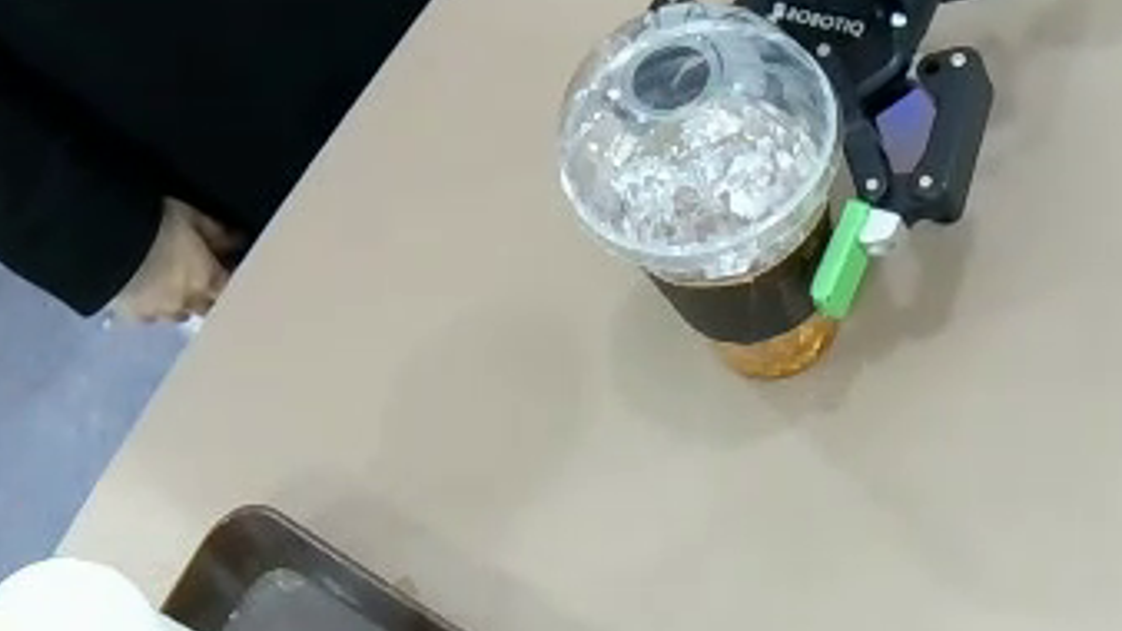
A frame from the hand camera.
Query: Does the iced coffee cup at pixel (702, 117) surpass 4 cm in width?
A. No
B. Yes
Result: B. Yes
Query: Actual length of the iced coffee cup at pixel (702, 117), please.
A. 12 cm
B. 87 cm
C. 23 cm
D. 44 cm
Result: A. 12 cm
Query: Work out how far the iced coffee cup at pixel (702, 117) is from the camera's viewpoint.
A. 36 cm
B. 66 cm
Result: A. 36 cm
